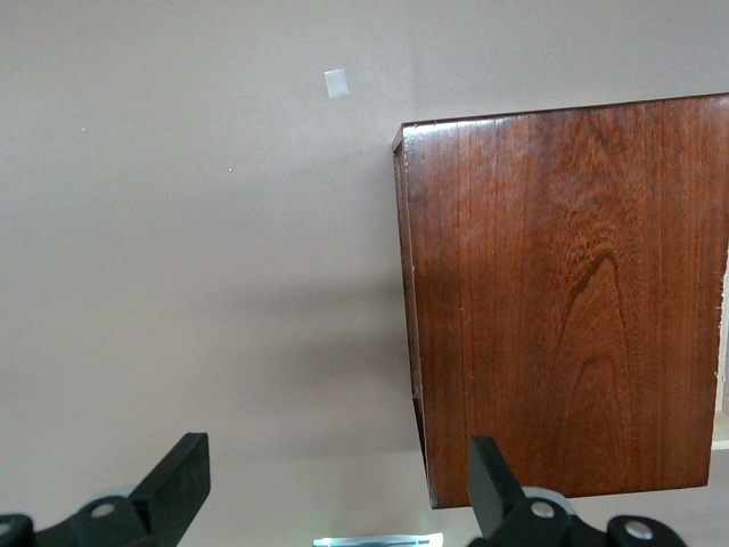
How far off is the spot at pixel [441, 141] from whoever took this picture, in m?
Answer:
0.336
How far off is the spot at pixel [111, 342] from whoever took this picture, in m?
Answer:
0.591
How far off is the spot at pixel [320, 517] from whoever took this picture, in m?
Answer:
0.651
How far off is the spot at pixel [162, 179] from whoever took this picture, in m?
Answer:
0.543
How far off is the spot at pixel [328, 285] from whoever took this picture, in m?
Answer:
0.572
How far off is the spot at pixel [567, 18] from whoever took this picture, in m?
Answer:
0.501
